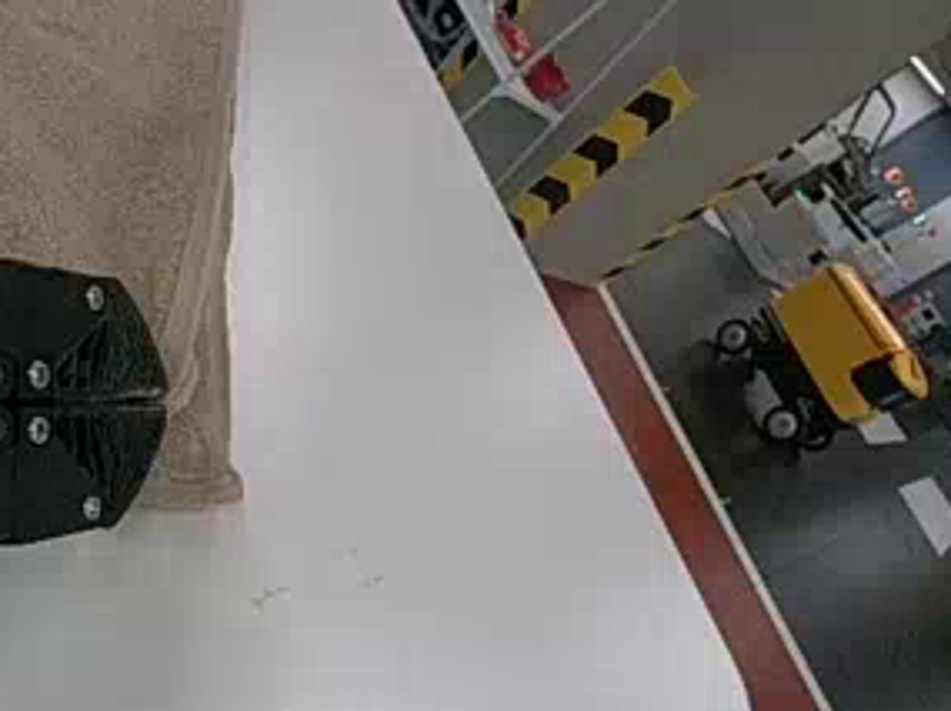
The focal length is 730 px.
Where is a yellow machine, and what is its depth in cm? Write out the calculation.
Position in the image: (835, 368)
Edges: (787, 296), (854, 423)
Size in pixels = √((854 − 787)² + (423 − 296)²) = 144 px
Actual size ≈ 71.2 cm
Distance = focal length × actual size / size in pixels = 730 × 71.2 / 144 = 360.9 cm
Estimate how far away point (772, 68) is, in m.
2.090
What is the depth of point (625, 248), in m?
2.808
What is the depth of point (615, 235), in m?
2.660
